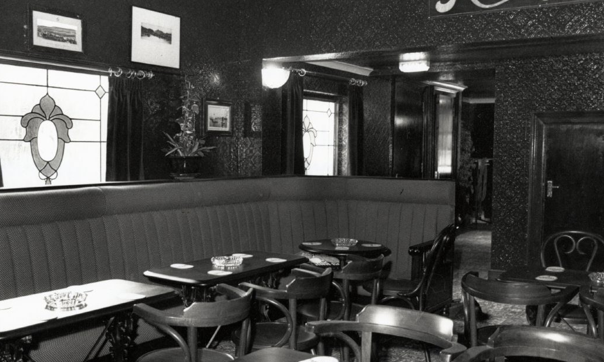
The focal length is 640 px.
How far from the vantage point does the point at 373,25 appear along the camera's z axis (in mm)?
6104

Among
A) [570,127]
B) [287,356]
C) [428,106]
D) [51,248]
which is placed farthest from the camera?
[428,106]

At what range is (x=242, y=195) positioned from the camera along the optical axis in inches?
240

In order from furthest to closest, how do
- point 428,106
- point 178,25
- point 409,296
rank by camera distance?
point 428,106 → point 178,25 → point 409,296

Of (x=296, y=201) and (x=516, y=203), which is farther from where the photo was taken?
(x=516, y=203)

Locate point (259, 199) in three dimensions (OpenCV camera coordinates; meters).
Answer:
(-0.43, 0.18, 6.32)

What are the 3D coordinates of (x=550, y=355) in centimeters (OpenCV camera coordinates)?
(88, 62, 232)

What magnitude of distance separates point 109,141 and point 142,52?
0.94m

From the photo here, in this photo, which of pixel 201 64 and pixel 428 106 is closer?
pixel 201 64

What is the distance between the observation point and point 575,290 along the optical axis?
12.0 feet

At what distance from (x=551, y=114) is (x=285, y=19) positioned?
3.74 metres

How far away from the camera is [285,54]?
6737mm

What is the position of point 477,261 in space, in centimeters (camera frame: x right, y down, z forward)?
(251, 115, 927)

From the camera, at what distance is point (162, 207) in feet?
17.1

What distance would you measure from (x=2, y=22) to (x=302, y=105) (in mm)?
4097

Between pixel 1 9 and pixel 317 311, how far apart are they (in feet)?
10.5

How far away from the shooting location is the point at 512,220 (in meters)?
8.40

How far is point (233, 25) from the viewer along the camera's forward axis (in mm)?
6958

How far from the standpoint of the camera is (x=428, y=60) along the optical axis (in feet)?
28.6

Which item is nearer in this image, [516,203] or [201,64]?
[201,64]

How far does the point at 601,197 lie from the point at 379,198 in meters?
3.14

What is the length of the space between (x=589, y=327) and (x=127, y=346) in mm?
2515

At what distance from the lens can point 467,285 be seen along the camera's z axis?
3.45 m
